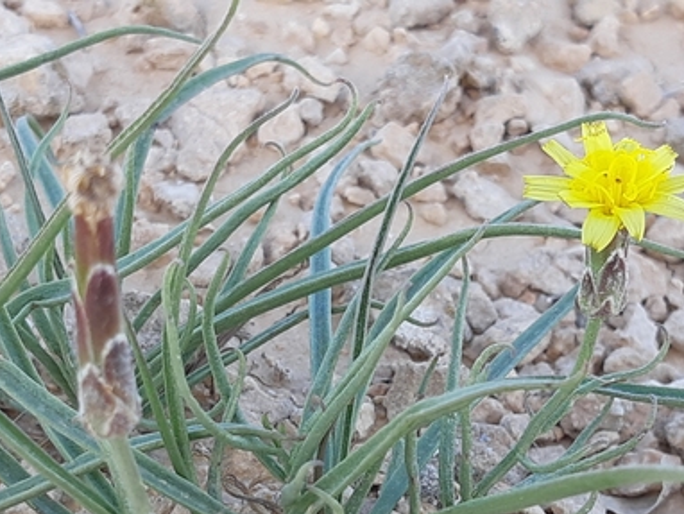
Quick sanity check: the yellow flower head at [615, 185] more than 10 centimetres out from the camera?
Yes
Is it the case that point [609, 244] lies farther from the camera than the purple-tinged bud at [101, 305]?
Yes
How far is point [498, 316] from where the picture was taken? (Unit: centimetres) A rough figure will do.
Around 34 centimetres
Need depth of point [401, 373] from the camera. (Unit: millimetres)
Around 317 millimetres
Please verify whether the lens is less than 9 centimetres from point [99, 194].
No
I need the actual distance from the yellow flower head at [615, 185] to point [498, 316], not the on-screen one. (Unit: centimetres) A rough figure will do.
Around 11 centimetres
